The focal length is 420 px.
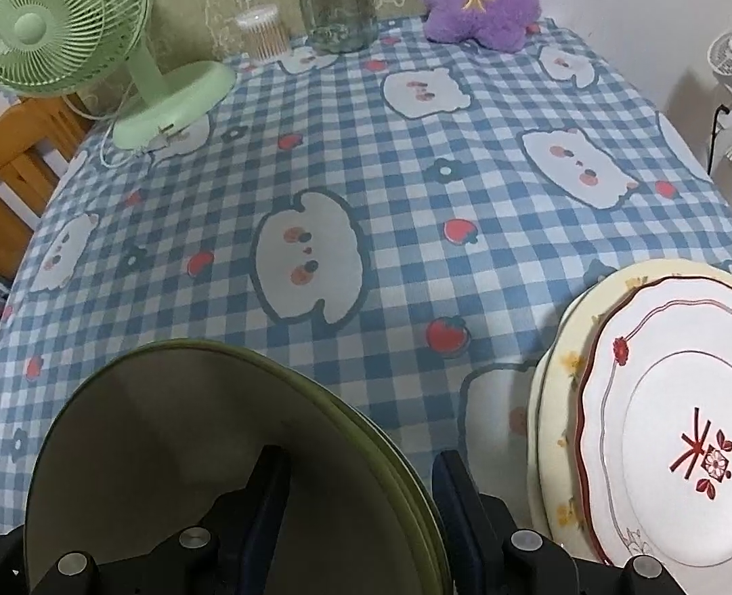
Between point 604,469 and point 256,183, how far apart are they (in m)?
0.313

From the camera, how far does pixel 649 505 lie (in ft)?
0.467

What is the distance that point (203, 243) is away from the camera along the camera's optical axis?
0.995 feet

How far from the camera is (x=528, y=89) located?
0.360 m

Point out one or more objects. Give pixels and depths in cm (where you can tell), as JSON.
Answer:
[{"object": "red-patterned white plate", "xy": [695, 452], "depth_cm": 14.9}, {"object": "yellow-flowered plate", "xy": [553, 377], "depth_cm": 16.8}, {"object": "cotton-swab tub", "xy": [262, 32], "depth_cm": 42.1}, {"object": "green fan", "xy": [59, 18]}, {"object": "blue checked cloth", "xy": [397, 174], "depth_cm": 31.1}]

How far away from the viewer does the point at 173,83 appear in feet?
1.477

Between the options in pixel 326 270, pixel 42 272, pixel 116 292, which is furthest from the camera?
pixel 42 272

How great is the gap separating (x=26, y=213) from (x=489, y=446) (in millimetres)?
894

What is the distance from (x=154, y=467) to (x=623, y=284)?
22.4cm

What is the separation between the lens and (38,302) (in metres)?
0.310

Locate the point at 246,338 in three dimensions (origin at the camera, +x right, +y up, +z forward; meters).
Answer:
(-0.074, -0.025, 0.252)

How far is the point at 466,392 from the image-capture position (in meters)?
0.214

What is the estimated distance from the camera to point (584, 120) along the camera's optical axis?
12.88 inches

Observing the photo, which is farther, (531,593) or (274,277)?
(274,277)

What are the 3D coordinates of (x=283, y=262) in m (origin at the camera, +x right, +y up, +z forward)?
(-0.056, 0.024, 0.279)

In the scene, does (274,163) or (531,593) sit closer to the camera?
(531,593)

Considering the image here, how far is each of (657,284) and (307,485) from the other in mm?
188

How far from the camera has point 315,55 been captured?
44.9 centimetres
